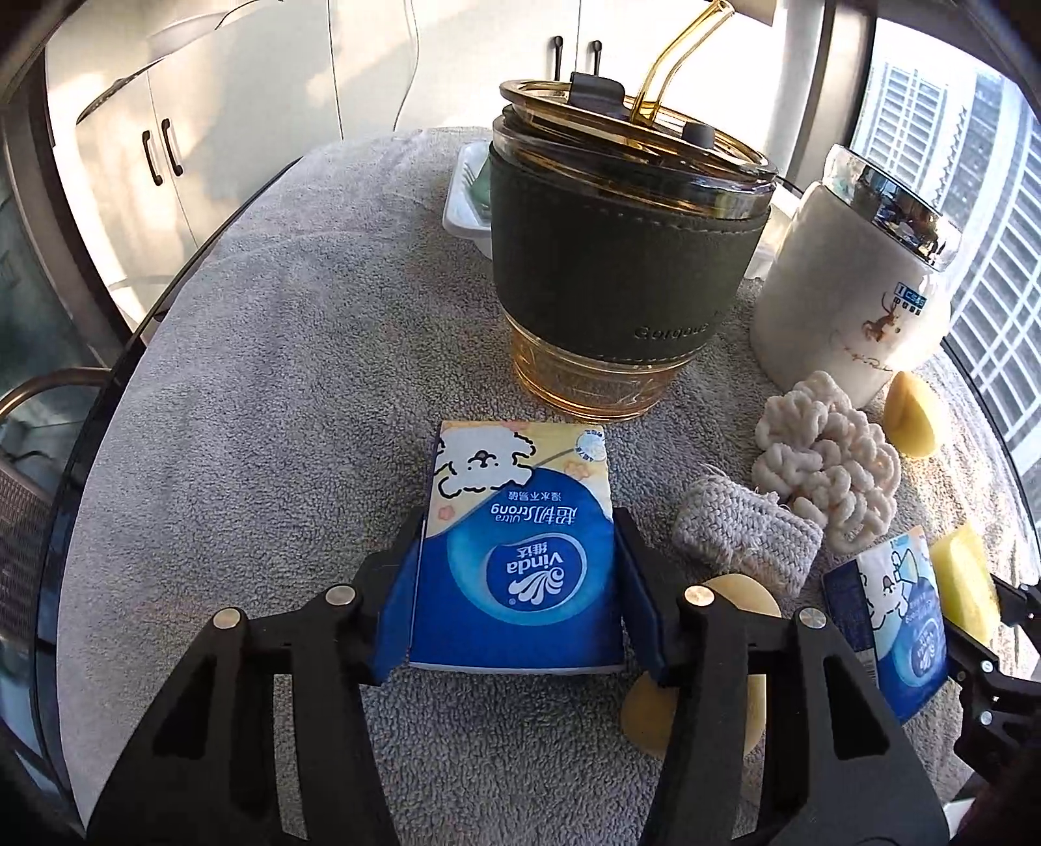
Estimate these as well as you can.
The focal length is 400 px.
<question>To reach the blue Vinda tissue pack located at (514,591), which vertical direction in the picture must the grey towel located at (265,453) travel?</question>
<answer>down</answer>
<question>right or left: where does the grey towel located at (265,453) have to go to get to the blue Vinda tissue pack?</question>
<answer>right</answer>
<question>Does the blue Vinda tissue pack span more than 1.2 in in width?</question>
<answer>yes</answer>
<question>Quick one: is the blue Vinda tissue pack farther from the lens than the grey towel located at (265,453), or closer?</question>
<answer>closer</answer>
